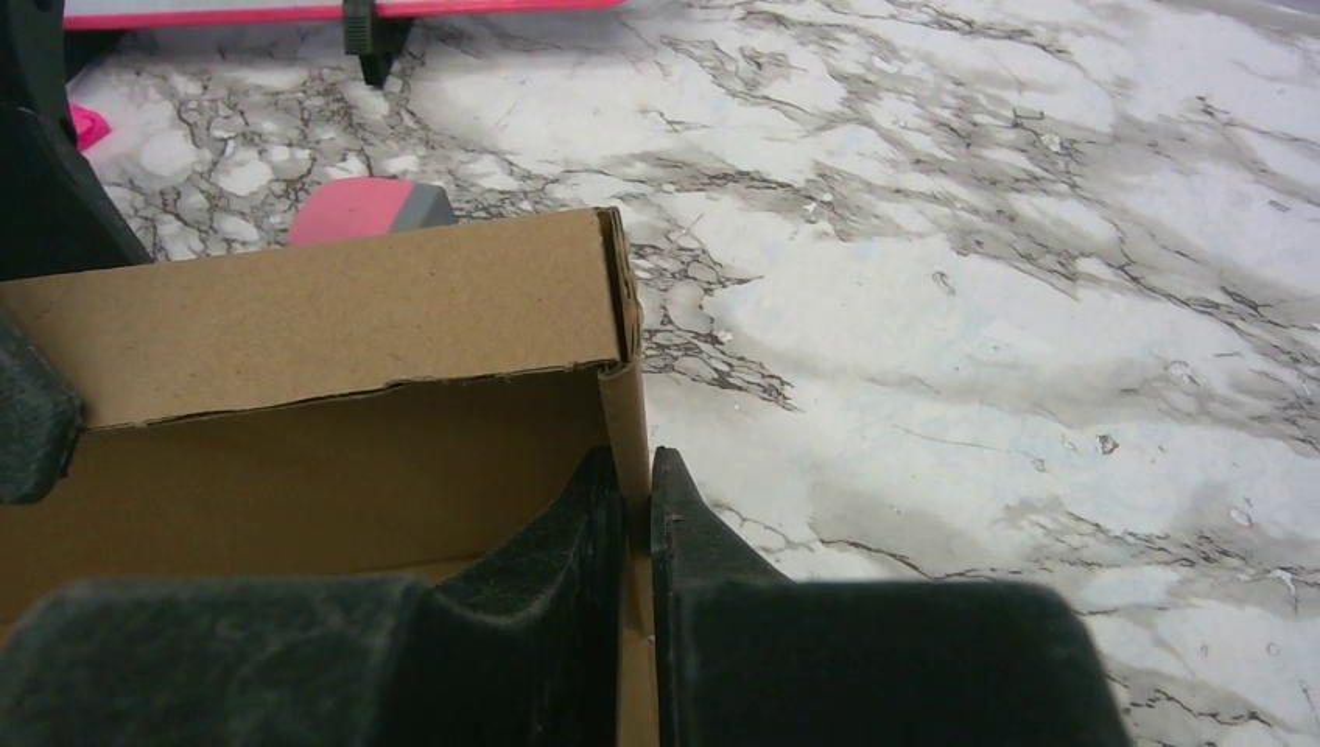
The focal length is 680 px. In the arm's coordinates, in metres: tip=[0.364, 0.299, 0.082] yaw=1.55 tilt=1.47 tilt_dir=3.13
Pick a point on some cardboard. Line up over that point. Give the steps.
Cardboard: pixel (355, 396)
Going straight down, the gripper lands at: (640, 463)
Gap right in the image ≈ -0.032 m
Gap up in the image ≈ -0.024 m (as if seen from straight overhead; perspective puts the point's pixel above the landing spot)
Image right, in the arm's axes = (cos(yaw), sin(yaw)) = (cos(1.55), sin(1.55)) = (0.021, 1.000)
Image up, in the arm's axes = (-sin(yaw), cos(yaw)) = (-1.000, 0.021)
Move = gap right · image right + gap up · image up = -0.032 · (0.021, 1.000) + (-0.024) · (-1.000, 0.021) = (0.023, -0.033) m
Goal = tip + move = (0.364, 0.299) + (0.023, -0.033) = (0.387, 0.266) m
Length of the move = √(0.023² + (-0.033)²) = 0.040 m
Already lined up (within 0.02 m)? 0.040 ≥ 0.02, so no
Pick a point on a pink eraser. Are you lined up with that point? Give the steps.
Pink eraser: pixel (98, 131)
Going straight down, the gripper lands at: (640, 463)
Gap right in the image ≈ -0.255 m
Gap up in the image ≈ 0.198 m
Image right, in the arm's axes = (cos(yaw), sin(yaw)) = (cos(1.55), sin(1.55)) = (0.021, 1.000)
Image up, in the arm's axes = (-sin(yaw), cos(yaw)) = (-1.000, 0.021)
Move = gap right · image right + gap up · image up = -0.255 · (0.021, 1.000) + 0.198 · (-1.000, 0.021) = (-0.203, -0.251) m
Goal = tip + move = (0.364, 0.299) + (-0.203, -0.251) = (0.161, 0.048) m
Length of the move = √((-0.203)² + (-0.251)²) = 0.323 m
Lined up (within 0.02 m)? 0.323 ≥ 0.02, so no
